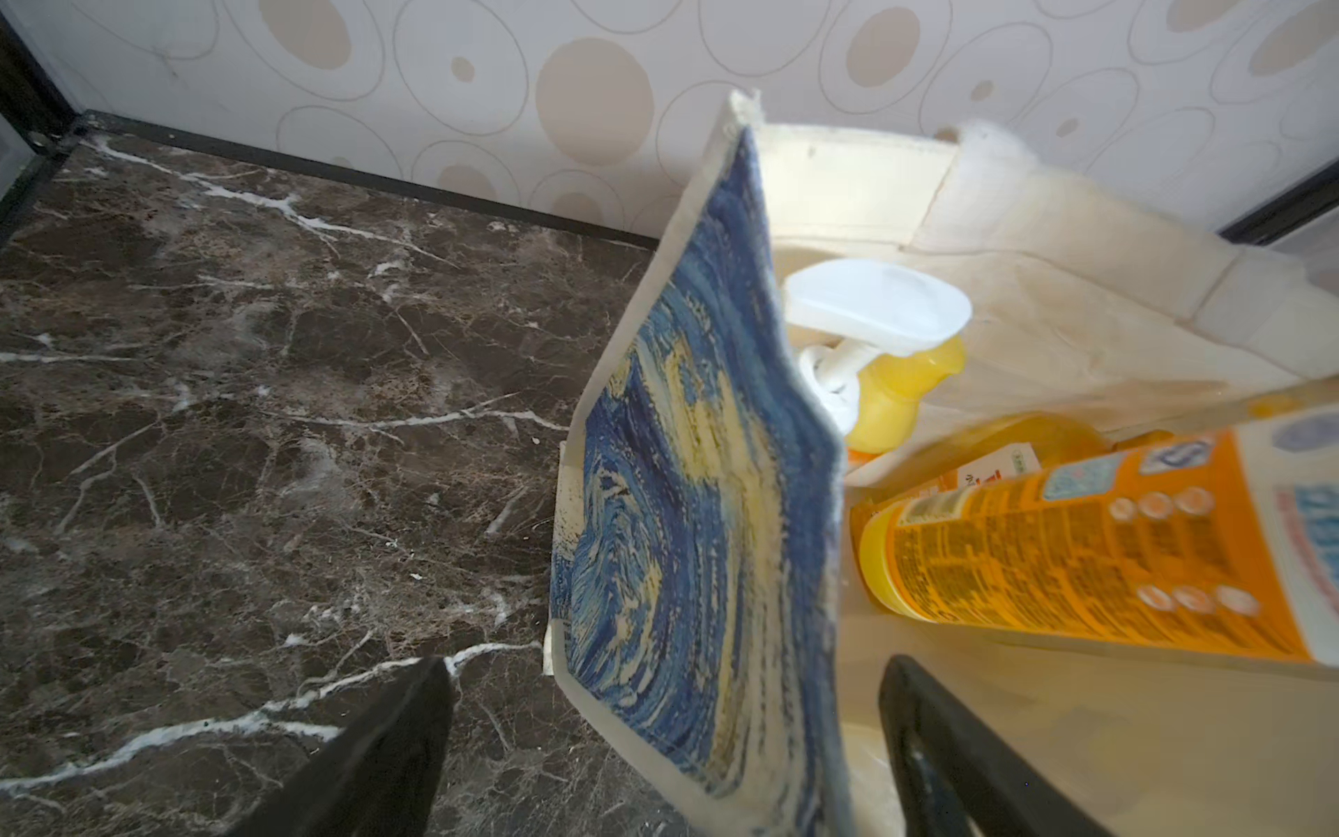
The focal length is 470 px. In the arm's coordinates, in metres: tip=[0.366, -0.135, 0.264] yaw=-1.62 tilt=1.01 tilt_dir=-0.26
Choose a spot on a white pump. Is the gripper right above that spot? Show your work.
White pump: at (890, 309)
Going straight down, the gripper lands at: (543, 694)
Error right in the image: about 0.048 m
Error up in the image: about 0.075 m
Image right, in the arm's axes = (cos(yaw), sin(yaw)) = (cos(-1.62), sin(-1.62)) = (-0.049, -0.999)
Image up, in the arm's axes = (-sin(yaw), cos(yaw)) = (0.999, -0.049)
Move = error right * image right + error up * image up = 0.048 * (-0.049, -0.999) + 0.075 * (0.999, -0.049) = (0.073, -0.052) m
Goal = tip + move = (0.366, -0.135) + (0.073, -0.052) = (0.439, -0.187) m
Distance to move = sqrt(0.073^2 + (-0.052)^2) = 0.090 m
Lined up (within 0.02 m)? 0.090 >= 0.02, so no
